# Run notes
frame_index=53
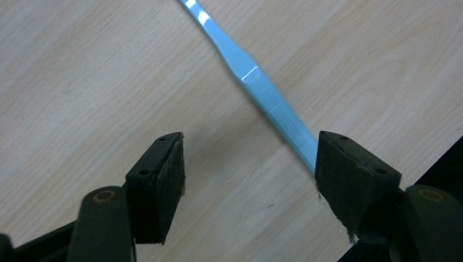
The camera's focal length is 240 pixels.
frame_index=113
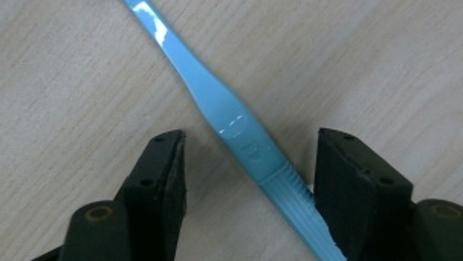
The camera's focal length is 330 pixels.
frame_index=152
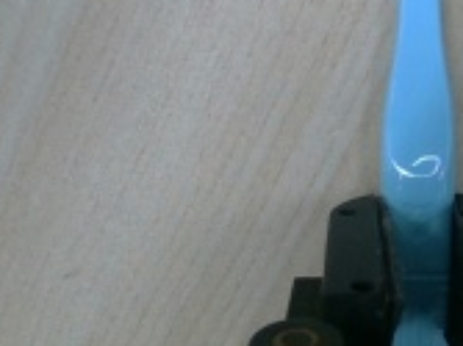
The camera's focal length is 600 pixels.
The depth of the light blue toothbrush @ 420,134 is 9.0 cm.
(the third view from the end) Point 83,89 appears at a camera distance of 11.1 cm.
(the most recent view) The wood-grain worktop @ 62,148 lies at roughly 11.9 cm from the camera.
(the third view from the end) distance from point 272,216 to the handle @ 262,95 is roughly 6.9 cm
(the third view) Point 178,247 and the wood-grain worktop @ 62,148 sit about 2.7 cm from each other.
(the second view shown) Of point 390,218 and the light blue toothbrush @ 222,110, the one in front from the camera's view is point 390,218.
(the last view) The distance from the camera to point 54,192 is 12.1 cm.
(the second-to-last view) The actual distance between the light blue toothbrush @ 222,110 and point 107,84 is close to 3.7 cm.
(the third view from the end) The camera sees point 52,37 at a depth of 10.6 cm.
